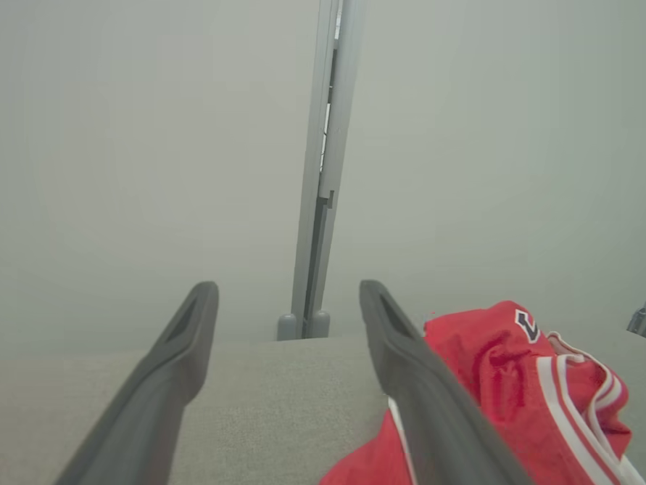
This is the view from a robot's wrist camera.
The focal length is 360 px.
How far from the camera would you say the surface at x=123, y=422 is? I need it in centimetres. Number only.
5.8

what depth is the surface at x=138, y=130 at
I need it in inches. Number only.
21.4

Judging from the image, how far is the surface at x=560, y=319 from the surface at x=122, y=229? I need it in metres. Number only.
1.052

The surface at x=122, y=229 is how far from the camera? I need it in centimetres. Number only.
57.8

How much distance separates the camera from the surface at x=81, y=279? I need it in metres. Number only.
0.582

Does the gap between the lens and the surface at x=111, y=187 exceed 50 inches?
Nope

